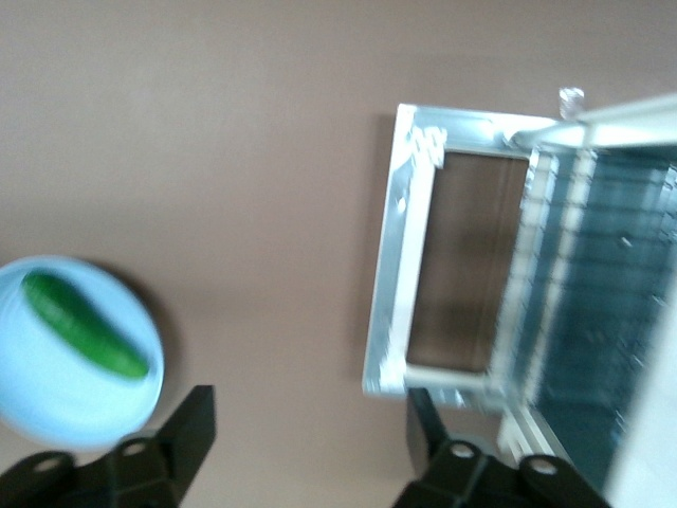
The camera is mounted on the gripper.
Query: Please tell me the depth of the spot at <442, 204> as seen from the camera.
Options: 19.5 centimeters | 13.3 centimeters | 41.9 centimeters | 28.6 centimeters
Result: 41.9 centimeters
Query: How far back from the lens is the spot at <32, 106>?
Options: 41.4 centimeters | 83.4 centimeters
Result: 41.4 centimeters
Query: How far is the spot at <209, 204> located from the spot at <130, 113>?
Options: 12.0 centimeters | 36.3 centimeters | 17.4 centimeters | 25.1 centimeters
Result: 12.0 centimeters
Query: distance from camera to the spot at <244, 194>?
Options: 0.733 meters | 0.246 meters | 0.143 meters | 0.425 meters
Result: 0.425 meters
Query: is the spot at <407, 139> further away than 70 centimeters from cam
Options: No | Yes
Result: No
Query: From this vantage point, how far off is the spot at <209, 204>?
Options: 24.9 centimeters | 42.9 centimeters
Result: 42.9 centimeters
